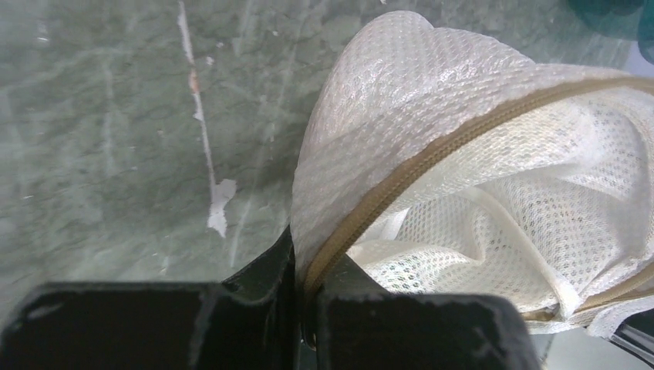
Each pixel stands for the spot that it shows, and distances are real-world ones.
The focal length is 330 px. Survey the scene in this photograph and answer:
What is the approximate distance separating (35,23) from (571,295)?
0.248 meters

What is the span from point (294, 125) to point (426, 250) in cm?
9.8

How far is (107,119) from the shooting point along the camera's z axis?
136mm

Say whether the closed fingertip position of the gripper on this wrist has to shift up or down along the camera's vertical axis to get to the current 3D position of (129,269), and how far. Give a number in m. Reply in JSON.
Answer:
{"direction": "down", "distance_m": 0.023}

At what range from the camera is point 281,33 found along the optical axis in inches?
6.57

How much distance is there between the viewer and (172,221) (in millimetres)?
165

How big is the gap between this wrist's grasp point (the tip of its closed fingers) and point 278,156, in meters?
0.057

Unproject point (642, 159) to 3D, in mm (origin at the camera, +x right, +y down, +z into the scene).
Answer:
(126, -11, 132)

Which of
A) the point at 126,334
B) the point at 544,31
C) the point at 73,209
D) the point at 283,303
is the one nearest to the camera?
the point at 126,334

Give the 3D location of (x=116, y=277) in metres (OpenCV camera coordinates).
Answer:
(-0.100, 0.043, 0.158)

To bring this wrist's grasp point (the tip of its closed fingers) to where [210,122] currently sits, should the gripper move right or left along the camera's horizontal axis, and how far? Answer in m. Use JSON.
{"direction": "left", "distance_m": 0.050}

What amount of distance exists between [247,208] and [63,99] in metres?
0.095

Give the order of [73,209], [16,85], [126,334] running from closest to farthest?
[126,334] → [16,85] → [73,209]

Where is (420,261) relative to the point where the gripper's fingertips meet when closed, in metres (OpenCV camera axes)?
(0.054, 0.020, 0.020)

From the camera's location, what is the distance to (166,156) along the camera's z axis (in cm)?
15.4

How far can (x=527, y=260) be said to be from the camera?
166 mm

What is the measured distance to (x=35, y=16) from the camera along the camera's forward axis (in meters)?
0.114

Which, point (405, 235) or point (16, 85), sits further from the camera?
point (405, 235)

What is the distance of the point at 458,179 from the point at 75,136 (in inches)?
5.97

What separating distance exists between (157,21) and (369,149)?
108mm

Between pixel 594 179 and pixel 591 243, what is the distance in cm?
3.4

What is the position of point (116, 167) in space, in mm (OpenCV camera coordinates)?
(-91, -8, 143)

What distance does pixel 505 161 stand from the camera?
122mm

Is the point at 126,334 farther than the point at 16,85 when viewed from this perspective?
No

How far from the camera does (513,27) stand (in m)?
0.282

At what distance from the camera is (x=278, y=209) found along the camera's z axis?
20.0 cm

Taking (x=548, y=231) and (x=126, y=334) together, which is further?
(x=548, y=231)
